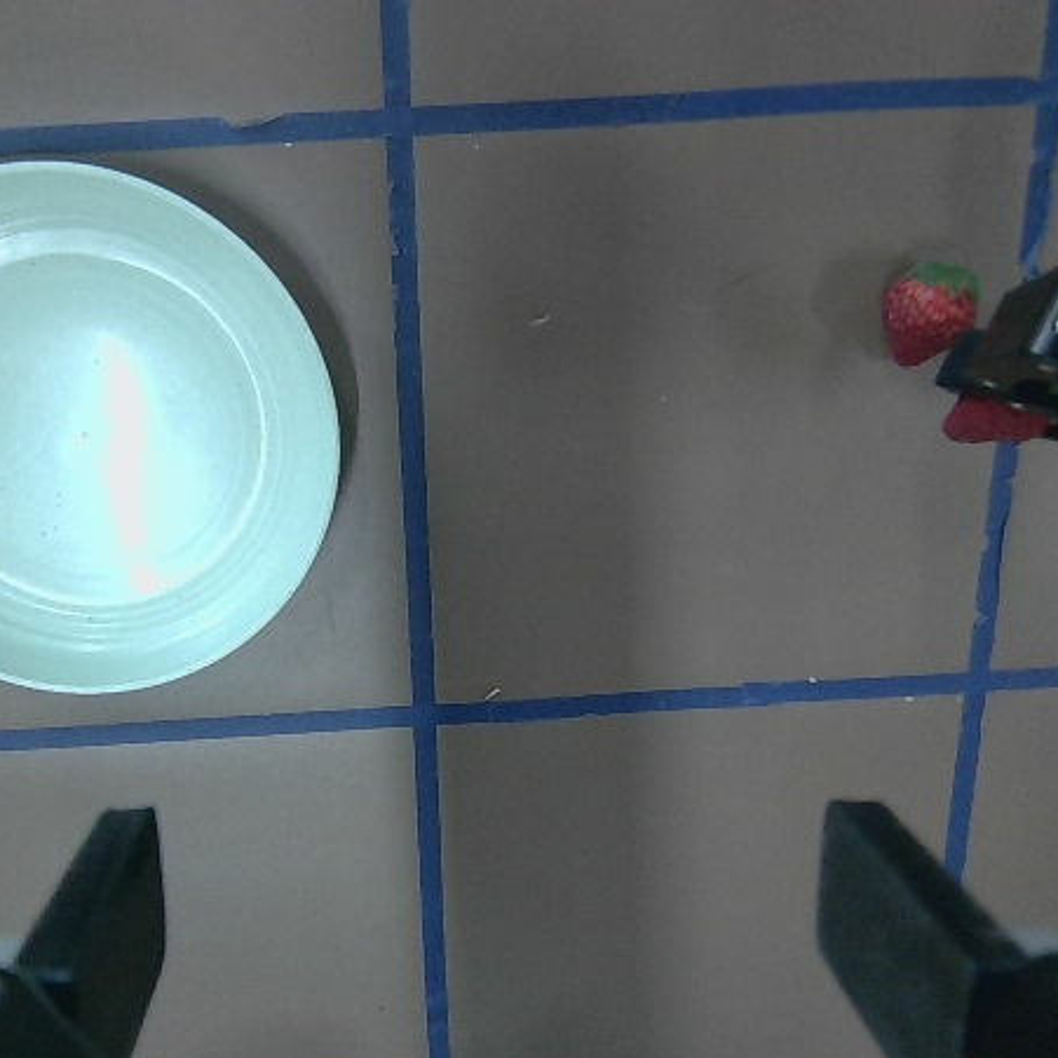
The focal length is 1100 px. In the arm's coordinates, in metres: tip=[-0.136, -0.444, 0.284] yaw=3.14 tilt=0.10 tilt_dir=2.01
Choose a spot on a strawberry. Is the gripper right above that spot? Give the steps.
Strawberry: at (932, 303)
Going straight down, the gripper lands at: (423, 446)
Error right in the image ≈ 0.183 m
Error up in the image ≈ 0.053 m
Image right, in the arm's axes = (cos(yaw), sin(yaw)) = (cos(3.14), sin(3.14)) = (-1.000, 0.002)
Image up, in the arm's axes = (-sin(yaw), cos(yaw)) = (-0.002, -1.000)
Move = error right × image right + error up × image up = 0.183 × (-1.000, 0.002) + 0.053 × (-0.002, -1.000) = (-0.183, -0.053) m
Target = tip + move = (-0.136, -0.444) + (-0.183, -0.053) = (-0.319, -0.497) m
Length of the move = √((-0.183)² + (-0.053)²) = 0.191 m
Lined up (within 0.02 m)? 0.191 ≥ 0.02, so no
